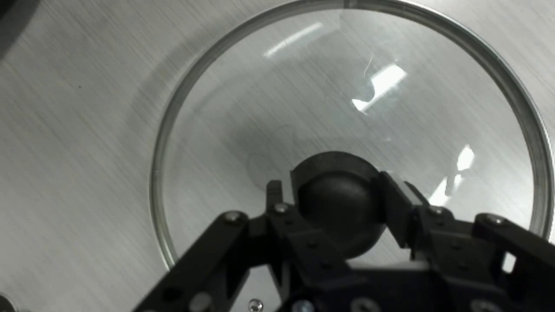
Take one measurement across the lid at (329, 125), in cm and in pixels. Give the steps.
Actual size ≈ 21.7 cm
Opposite edges: (158, 139), (536, 110)
Apparent size = √((536 − 158)² + (139 − 110)²) = 379 px
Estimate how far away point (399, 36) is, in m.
0.22
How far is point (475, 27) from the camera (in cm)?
22.7
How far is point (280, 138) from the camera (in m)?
0.24
